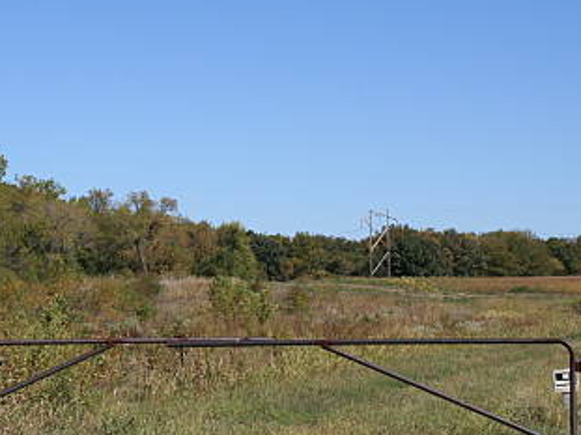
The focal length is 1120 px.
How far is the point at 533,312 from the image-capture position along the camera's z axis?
43.4 m

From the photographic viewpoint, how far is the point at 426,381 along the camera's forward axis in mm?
17428

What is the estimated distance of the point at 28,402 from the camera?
1240 cm

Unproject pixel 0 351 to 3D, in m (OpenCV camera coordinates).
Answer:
(-3.46, 1.61, 13.26)

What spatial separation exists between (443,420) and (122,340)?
5231mm

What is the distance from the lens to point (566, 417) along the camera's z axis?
40.3 feet

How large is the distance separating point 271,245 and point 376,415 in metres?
65.6

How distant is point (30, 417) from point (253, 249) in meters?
64.0

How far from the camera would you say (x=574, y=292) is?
64.4 m

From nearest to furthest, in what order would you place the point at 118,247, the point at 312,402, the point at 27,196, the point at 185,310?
the point at 312,402, the point at 185,310, the point at 27,196, the point at 118,247

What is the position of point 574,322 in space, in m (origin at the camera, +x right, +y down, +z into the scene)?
(8.55, 3.15, 34.80)

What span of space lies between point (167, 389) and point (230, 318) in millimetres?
8414

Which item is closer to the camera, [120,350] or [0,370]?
[0,370]

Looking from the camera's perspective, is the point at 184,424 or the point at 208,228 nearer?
the point at 184,424

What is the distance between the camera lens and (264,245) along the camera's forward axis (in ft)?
255

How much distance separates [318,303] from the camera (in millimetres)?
42142

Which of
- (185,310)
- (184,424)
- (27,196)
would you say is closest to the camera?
(184,424)

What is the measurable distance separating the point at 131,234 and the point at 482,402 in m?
50.3

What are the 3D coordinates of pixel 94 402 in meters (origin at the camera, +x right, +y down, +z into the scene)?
(-2.36, 2.23, 13.44)

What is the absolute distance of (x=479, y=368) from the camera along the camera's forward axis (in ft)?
64.4

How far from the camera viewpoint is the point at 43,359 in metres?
13.7

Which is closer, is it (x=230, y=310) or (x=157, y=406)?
(x=157, y=406)

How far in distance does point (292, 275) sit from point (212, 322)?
180ft
